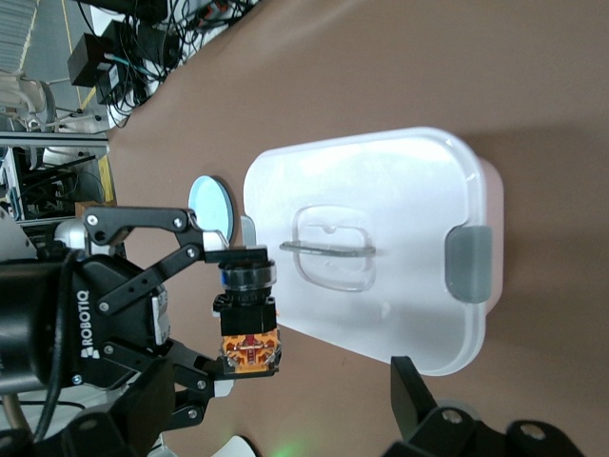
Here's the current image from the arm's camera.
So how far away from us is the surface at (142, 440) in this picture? About 119 millimetres
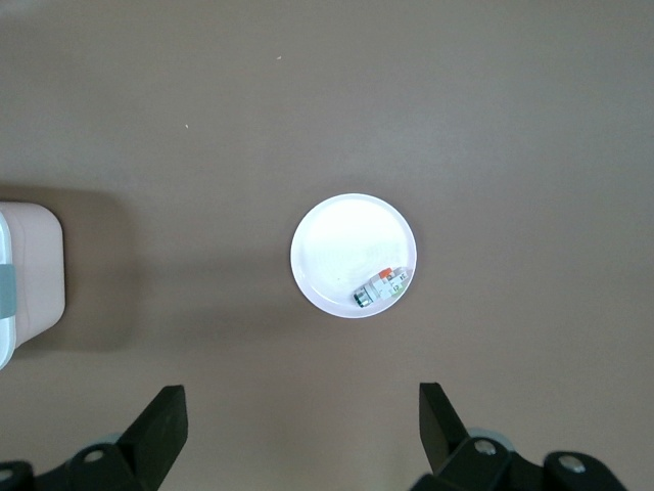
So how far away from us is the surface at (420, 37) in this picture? About 556 millimetres
